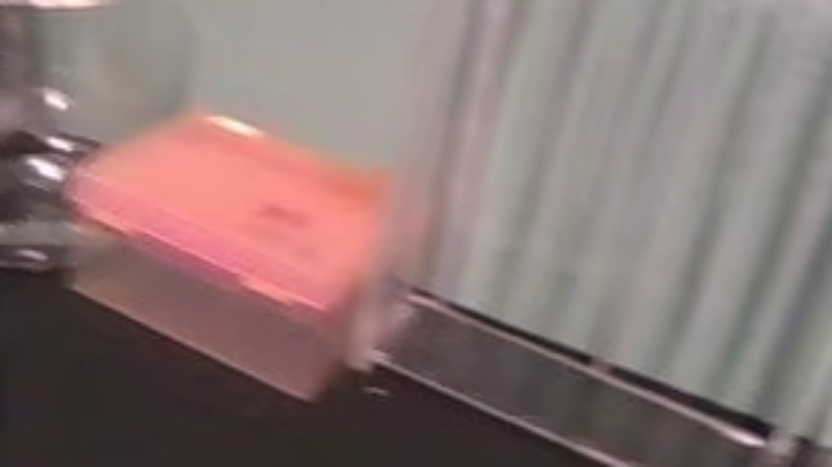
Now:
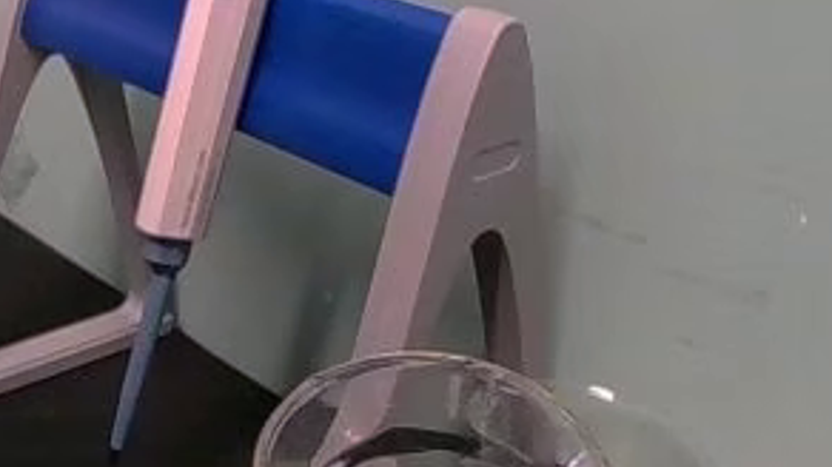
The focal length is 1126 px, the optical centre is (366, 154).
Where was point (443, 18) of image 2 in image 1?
out of view
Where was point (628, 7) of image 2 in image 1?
out of view
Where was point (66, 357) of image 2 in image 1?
out of view
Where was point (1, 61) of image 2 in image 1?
out of view
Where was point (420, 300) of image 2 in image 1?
out of view
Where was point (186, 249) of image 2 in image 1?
out of view
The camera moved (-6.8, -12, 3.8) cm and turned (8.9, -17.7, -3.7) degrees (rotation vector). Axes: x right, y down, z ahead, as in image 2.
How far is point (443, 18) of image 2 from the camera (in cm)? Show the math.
In image 1: out of view, so can't triangulate
Depth by eye: about 40.5 cm
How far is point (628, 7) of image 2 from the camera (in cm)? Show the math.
In image 1: out of view, so can't triangulate
Depth by eye: about 45.0 cm
